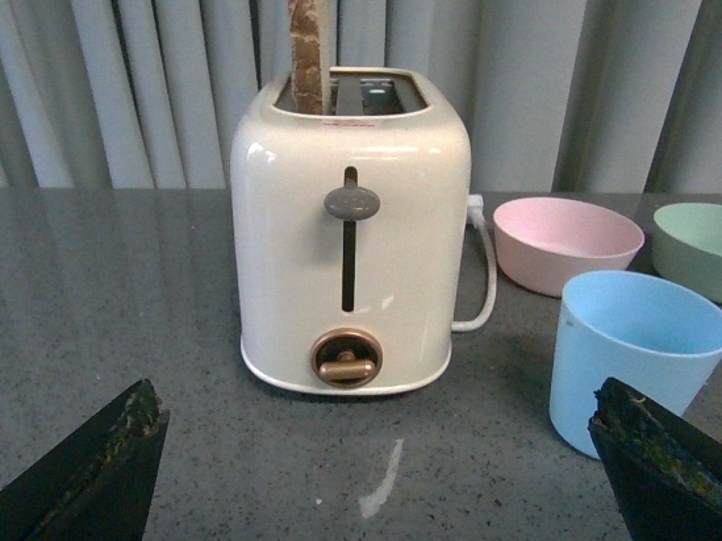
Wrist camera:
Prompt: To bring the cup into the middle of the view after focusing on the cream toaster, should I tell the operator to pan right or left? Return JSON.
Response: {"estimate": "right"}

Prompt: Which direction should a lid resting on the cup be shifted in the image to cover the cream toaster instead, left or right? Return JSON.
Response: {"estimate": "left"}

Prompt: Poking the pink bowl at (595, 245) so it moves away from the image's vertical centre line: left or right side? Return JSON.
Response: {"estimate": "left"}

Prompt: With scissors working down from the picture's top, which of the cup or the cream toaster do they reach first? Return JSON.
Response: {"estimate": "the cream toaster"}

